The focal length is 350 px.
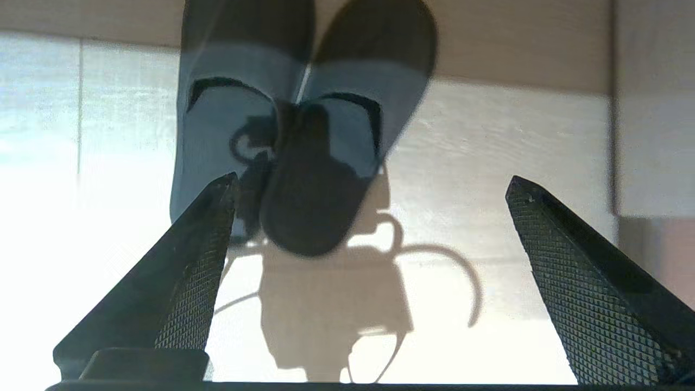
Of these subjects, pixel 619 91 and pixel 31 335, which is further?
pixel 619 91

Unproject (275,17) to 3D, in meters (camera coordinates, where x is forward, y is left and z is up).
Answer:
(0.299, 0.063, 0.155)

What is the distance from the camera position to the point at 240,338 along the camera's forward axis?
0.312m

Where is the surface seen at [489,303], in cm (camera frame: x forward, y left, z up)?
(37.6, -15.2, -11.4)

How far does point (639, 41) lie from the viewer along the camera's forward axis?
1.254 ft

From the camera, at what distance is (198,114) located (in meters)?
0.292

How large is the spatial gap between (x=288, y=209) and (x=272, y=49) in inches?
5.39

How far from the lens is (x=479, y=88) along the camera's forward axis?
1.217ft

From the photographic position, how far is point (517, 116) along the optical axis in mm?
383

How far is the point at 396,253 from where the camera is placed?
1.145ft

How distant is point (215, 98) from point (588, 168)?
1.357 feet

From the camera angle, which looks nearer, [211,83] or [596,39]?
[211,83]

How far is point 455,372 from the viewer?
0.366 meters

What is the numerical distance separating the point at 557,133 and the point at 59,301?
20.04 inches

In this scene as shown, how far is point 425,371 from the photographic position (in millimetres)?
357

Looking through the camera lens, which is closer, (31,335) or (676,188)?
(31,335)

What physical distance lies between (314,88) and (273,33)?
5.7cm

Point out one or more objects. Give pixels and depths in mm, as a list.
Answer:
- slippers (304, 135): 303 mm
